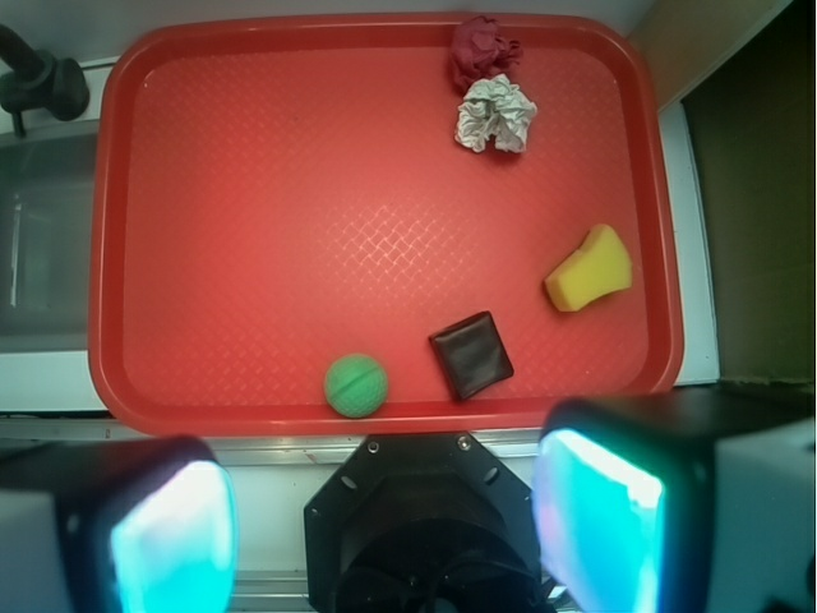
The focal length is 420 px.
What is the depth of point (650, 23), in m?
0.281
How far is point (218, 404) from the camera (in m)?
0.282
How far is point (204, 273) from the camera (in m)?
0.288
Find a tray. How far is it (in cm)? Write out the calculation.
Location: (318, 204)
Edge pixels: (93, 230), (669, 218)
Size in the image = √((669 − 93)² + (230 − 218)²) = 576 px
Actual size ≈ 40.0 cm
Depth = focal length × actual size ÷ size in the image = 420 × 40.0 ÷ 576 = 29.2 cm
